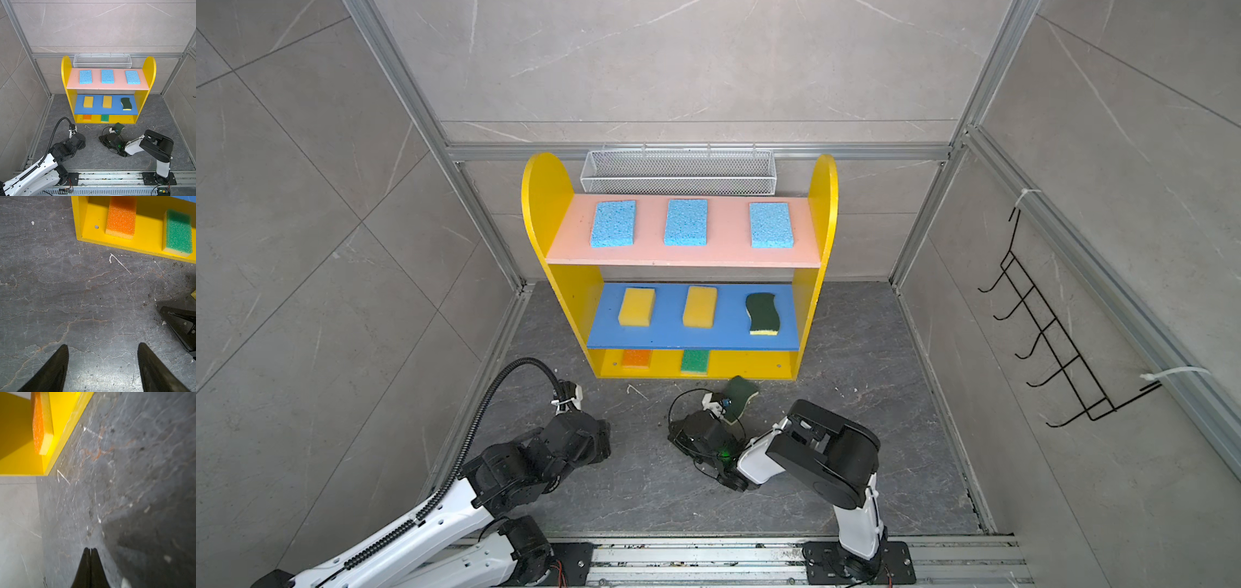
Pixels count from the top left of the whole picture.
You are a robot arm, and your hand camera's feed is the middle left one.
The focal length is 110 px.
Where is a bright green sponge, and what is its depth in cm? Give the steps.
Location: (178, 231)
Edge pixels: (177, 255), (178, 211)
Span in pixels = sqrt((178 - 177)^2 + (255 - 211)^2) = 44 px
Physical span: about 11.6 cm
Distance from the camera = focal length * physical span / span in pixels = 110 * 11.6 / 44 = 29.0 cm
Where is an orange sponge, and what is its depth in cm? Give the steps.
Location: (121, 214)
Edge pixels: (108, 214), (136, 218)
Span in pixels = sqrt((136 - 108)^2 + (218 - 214)^2) = 28 px
Physical span: about 6.9 cm
Distance from the camera = focal length * physical span / span in pixels = 110 * 6.9 / 28 = 27.1 cm
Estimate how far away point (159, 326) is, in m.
0.24
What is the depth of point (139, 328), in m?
0.24
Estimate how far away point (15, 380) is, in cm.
18.7
